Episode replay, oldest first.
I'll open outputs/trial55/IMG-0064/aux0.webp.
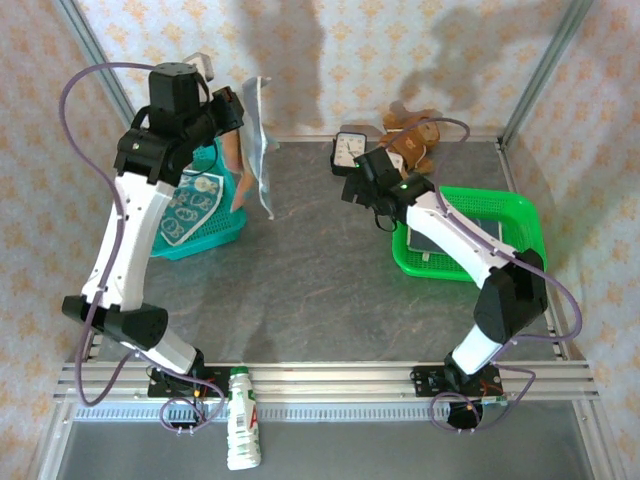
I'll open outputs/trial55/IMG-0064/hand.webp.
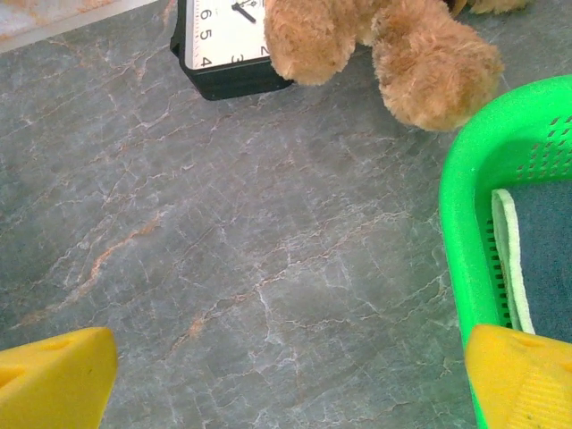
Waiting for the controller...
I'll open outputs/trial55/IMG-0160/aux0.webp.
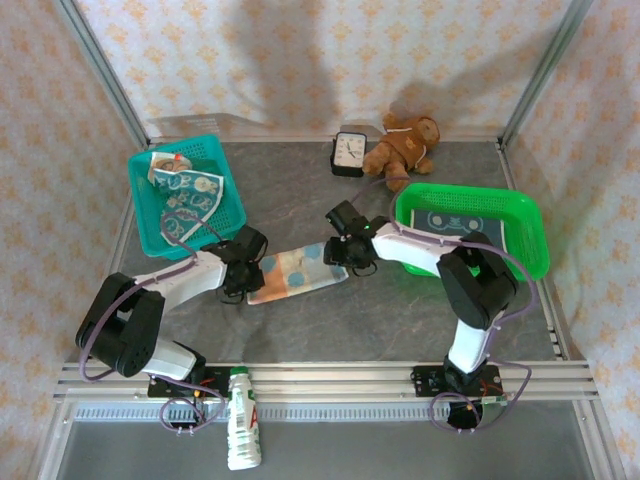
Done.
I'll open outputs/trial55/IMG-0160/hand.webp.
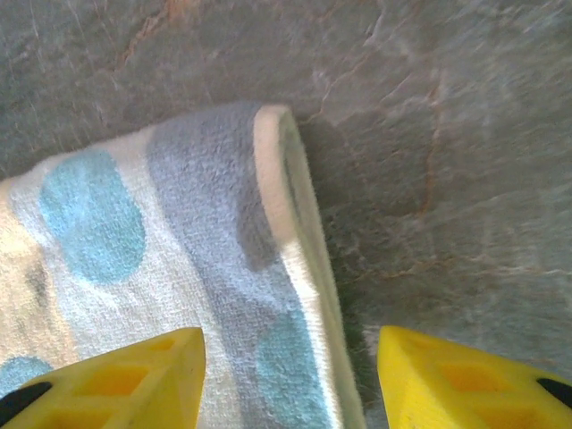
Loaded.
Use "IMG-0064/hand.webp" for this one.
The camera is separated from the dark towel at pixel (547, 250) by 22.2 centimeters.
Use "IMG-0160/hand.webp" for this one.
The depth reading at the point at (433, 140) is 10.0 centimeters.
